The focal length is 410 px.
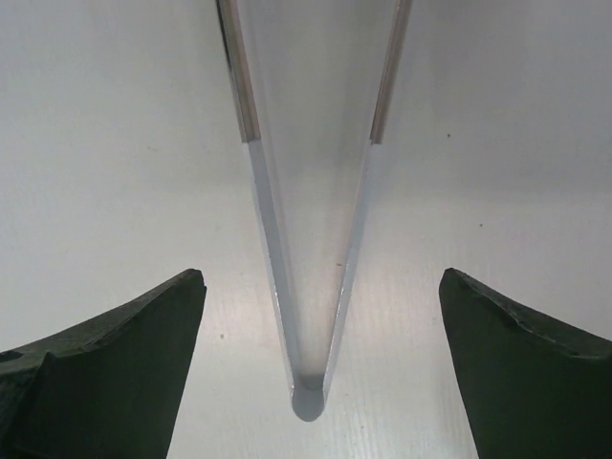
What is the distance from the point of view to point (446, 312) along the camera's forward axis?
138 millimetres

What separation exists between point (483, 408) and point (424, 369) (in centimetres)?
11.8

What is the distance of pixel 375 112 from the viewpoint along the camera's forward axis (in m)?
0.189

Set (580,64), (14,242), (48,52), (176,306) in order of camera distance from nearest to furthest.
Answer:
(176,306) < (580,64) < (48,52) < (14,242)

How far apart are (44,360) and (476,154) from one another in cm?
17.9

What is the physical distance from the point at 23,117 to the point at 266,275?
149 mm

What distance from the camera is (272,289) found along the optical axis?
221mm

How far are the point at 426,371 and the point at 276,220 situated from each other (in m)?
0.115

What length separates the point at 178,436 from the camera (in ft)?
0.843

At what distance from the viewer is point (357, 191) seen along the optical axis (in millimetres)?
200

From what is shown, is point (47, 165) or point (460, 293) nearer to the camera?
point (460, 293)

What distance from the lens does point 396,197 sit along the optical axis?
0.198m

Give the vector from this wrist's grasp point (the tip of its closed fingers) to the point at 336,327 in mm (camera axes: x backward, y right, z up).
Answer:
(-72, 10, -36)

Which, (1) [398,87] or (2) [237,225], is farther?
(2) [237,225]

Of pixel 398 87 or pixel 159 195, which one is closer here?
pixel 398 87

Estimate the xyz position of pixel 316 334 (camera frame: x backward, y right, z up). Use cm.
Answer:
(-22.4, 0.6, -5.7)

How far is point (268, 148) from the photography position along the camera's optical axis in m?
0.201

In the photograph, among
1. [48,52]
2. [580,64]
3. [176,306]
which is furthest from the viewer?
[48,52]

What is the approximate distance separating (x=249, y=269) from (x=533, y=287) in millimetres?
145

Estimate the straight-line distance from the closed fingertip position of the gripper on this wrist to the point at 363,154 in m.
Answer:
0.073

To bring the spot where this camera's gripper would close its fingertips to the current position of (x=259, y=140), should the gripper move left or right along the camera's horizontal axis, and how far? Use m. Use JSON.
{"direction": "left", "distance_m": 0.028}

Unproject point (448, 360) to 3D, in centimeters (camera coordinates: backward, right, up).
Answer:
(-21.7, 7.6, -7.0)

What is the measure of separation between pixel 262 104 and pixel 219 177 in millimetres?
42

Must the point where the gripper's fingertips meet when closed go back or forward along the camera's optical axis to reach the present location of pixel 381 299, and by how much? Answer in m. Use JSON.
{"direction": "forward", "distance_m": 0.064}

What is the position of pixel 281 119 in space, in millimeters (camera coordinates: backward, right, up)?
(-197, -11, 52)

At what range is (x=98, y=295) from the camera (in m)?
0.239

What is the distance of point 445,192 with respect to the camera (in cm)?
19.4
